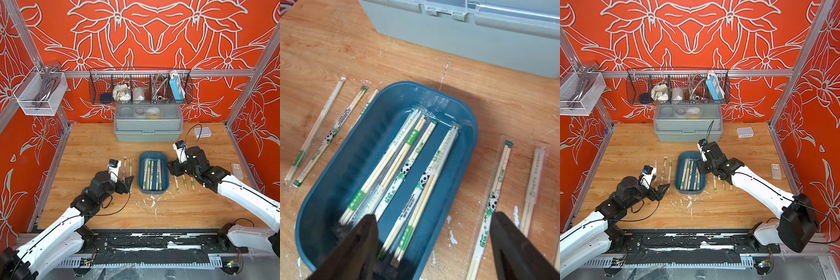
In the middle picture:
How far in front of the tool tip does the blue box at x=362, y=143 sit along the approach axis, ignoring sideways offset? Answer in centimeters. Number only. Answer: 17.2
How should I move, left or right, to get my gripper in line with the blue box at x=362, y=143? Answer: left
